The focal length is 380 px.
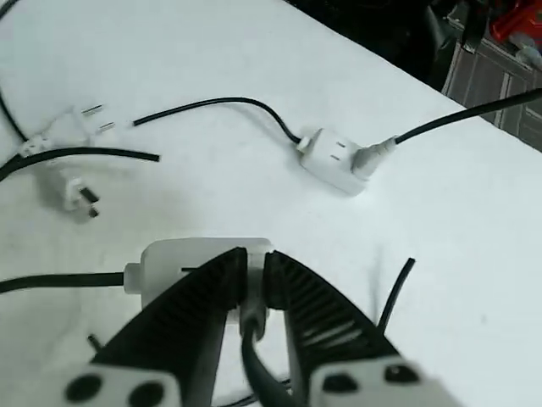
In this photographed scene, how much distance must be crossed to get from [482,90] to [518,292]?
1274 mm

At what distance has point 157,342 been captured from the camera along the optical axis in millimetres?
88

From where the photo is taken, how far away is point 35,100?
9.56 inches

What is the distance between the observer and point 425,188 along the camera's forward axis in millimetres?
300

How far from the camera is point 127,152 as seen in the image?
9.36 inches

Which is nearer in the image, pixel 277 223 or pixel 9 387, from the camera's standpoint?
pixel 9 387

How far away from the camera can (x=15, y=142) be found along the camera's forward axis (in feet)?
0.758

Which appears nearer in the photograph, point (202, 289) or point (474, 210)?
point (202, 289)

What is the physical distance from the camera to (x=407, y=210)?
0.947ft

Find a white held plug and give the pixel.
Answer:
(251, 298)

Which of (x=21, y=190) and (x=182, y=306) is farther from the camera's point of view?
(x=21, y=190)

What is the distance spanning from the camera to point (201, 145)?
0.262 meters

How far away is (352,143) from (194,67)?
0.424 feet

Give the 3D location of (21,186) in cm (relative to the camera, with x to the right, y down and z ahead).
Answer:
(-15.0, -1.0, 22.3)

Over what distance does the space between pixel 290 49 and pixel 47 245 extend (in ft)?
0.746

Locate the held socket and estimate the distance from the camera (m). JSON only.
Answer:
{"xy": [190, 259], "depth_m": 0.141}

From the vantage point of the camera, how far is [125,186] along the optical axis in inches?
9.41

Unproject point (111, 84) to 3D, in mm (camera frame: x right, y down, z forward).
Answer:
(-114, -81, 260)

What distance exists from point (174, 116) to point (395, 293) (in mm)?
193
